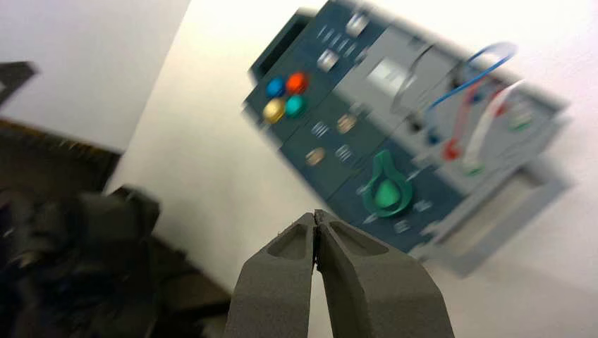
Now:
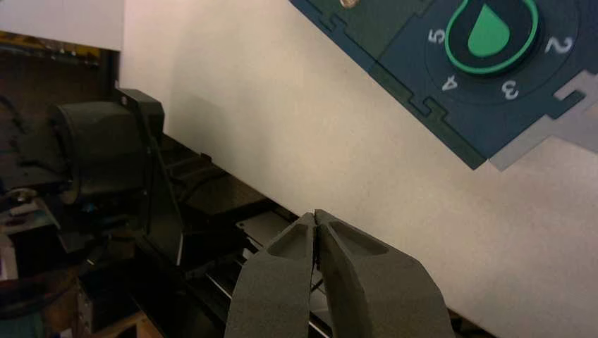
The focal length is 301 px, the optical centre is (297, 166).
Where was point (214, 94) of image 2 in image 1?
[201, 202]
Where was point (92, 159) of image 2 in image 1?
[94, 243]
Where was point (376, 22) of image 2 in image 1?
[329, 176]
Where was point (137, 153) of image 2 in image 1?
[130, 242]
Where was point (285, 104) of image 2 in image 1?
[259, 217]
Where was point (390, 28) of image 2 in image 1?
[336, 181]
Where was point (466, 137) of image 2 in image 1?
hidden
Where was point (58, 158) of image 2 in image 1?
[64, 239]
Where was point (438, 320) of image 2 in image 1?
on the gripper
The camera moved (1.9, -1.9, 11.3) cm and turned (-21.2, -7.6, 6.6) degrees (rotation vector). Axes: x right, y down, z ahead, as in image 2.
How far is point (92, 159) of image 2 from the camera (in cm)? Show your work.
In image 1: (94, 243)
Lens distortion: small
Without the rotation = (94, 243) rotated by (21.2, 7.6, -6.6) degrees = (156, 147)
Parallax in x = 156 - 92 = 64 px
Pixels from centre = 156 - 297 = -141 px
Depth = (focal length * move right - pixels from centre * move ahead) / parallax = (301 * 1.9 - (-141) * 11.3) / 64 = (571.9 - (-1593.3)) / 64 = 2165.2 / 64 = 33.8 cm
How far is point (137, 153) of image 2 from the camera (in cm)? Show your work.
In image 1: (130, 242)
Lens distortion: small
Without the rotation = (130, 242) rotated by (21.2, 7.6, -6.6) degrees = (186, 143)
Parallax in x = 186 - 137 = 49 px
Pixels from centre = 186 - 297 = -111 px
Depth = (focal length * move right - pixels from centre * move ahead) / parallax = (301 * 1.9 - (-111) * 11.3) / 49 = (571.9 - (-1254.3)) / 49 = 1826.2 / 49 = 37.3 cm
